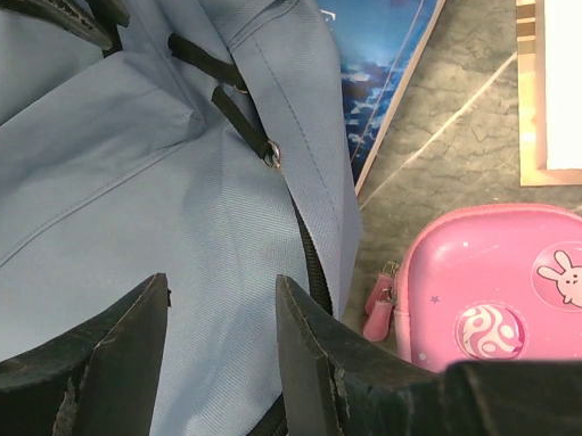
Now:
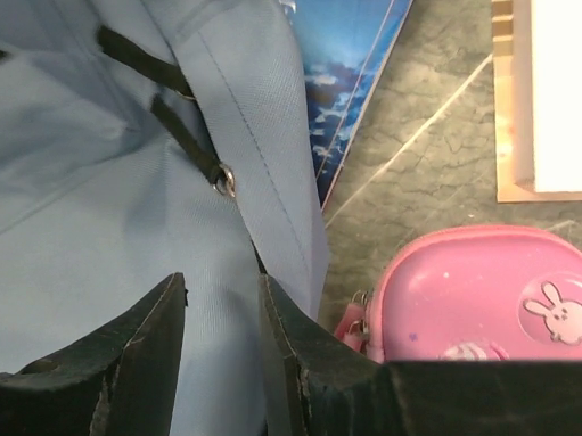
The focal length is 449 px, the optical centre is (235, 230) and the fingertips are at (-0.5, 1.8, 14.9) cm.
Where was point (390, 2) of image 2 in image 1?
[417, 9]
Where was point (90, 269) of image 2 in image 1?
[157, 234]
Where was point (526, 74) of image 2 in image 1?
[543, 69]
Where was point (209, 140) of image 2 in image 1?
[259, 123]
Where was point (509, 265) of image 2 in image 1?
[524, 236]
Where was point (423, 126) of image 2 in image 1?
[451, 119]
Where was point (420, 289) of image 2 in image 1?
[442, 258]
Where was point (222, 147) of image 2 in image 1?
[270, 127]
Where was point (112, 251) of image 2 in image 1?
[175, 218]
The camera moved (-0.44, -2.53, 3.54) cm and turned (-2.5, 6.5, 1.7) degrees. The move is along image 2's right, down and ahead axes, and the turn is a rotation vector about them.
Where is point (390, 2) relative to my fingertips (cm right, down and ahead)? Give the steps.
In image 1: (417, 9)
Lens distortion: small
With the camera's turn undone = (417, 9) rotated by (2.5, -6.5, -1.7) degrees = (357, -11)
Shift in x = 357 - 390 = -33 px
Pixels from centre = 357 - 235 = 122 px
Depth = (focal length · move right - pixels from centre · move ahead) / shift = (449 · (-0.44) - 122 · 3.54) / (-33) = (-197.56 - 431.88) / (-33) = -629.44 / (-33) = 19.1 cm
Right of the camera = (x - centre x) · depth / focal length = (390 - 235) · 19.1 / 449 = 6.6 cm
Down from the camera = (y - centre y) · depth / focal length = (2 - 230) · 19.1 / 449 = -9.7 cm
Offset = (right, down, depth) - fingertips = (6.6, -9.7, 19.1) - (-0.5, 1.8, 14.9) = (7.1, -11.5, 4.2) cm
Between the fingers? no
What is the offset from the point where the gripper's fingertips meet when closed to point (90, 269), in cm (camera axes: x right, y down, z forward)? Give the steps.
In image 1: (157, 234)
Lens distortion: small
With the camera's turn undone = (157, 234) rotated by (2.5, -6.5, -1.7) degrees = (103, 217)
Shift in y = 217 - 269 = -52 px
Pixels from centre = 217 - 230 = -13 px
Depth = (focal length · move down - pixels from centre · move ahead) / shift = (449 · (-2.53) - (-13) · 3.54) / (-52) = (-1135.97 - (-46.02)) / (-52) = -1089.95 / (-52) = 21.0 cm
Right of the camera = (x - centre x) · depth / focal length = (90 - 235) · 21.0 / 449 = -6.8 cm
Down from the camera = (y - centre y) · depth / focal length = (269 - 230) · 21.0 / 449 = 1.8 cm
Offset = (right, down, depth) - fingertips = (-6.8, 1.8, 21.0) - (-0.5, 1.8, 14.9) = (-6.3, 0.0, 6.1) cm
Between the fingers? no
